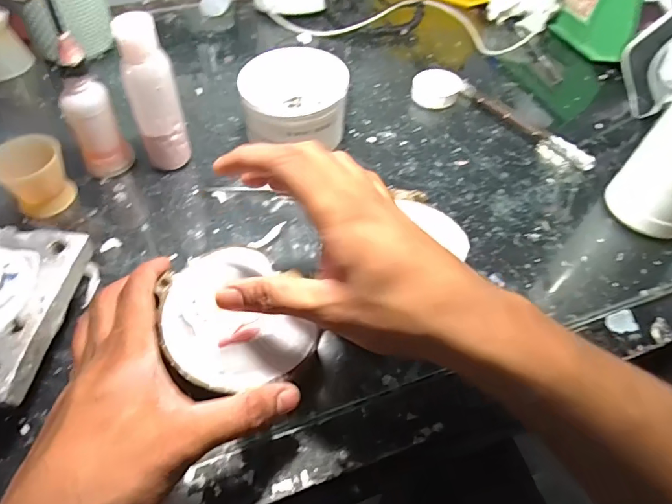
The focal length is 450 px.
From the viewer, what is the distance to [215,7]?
56.8 centimetres

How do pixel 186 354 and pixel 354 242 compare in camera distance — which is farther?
pixel 186 354

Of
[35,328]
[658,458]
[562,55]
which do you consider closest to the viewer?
[658,458]

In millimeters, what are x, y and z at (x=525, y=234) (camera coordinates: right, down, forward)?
(152, -14, 381)

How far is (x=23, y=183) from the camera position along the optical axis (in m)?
0.33

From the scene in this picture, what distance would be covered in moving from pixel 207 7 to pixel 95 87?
28.6 centimetres

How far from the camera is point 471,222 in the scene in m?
0.39

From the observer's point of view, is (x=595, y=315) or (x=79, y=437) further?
(x=595, y=315)

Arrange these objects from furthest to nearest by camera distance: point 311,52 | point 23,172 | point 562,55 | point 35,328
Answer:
point 562,55, point 311,52, point 23,172, point 35,328

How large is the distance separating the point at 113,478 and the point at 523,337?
193mm

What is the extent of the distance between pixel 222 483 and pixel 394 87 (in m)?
0.41

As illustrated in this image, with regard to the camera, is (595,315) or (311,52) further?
(311,52)

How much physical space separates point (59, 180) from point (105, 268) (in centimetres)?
9.4

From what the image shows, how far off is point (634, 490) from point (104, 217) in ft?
1.26

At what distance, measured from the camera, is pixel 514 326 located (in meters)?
0.22

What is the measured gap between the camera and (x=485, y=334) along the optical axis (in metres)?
0.21

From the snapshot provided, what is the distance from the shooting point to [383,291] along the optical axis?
21.5 cm

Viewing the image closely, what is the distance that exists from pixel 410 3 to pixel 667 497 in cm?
55.1

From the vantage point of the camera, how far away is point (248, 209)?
0.37m

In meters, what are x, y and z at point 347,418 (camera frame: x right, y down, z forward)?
(0.007, 0.103, 0.280)

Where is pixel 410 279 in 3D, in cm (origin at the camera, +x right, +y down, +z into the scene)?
(3.4, 1.3, 21.4)

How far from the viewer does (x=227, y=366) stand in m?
0.26

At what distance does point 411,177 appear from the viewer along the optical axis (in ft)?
1.35
